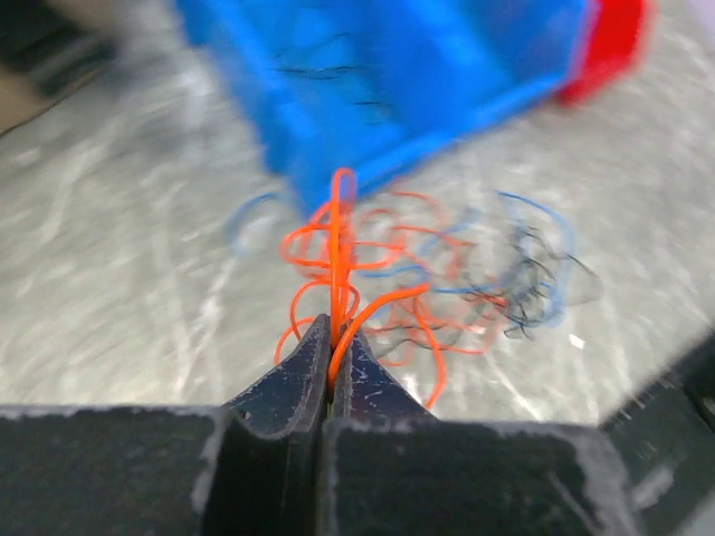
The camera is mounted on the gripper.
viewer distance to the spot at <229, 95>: 42.5 centimetres
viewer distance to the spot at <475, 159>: 48.2 centimetres
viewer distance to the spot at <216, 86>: 42.8 centimetres
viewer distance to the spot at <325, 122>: 44.3 centimetres
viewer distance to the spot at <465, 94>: 38.6 centimetres
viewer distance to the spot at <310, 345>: 11.4 centimetres
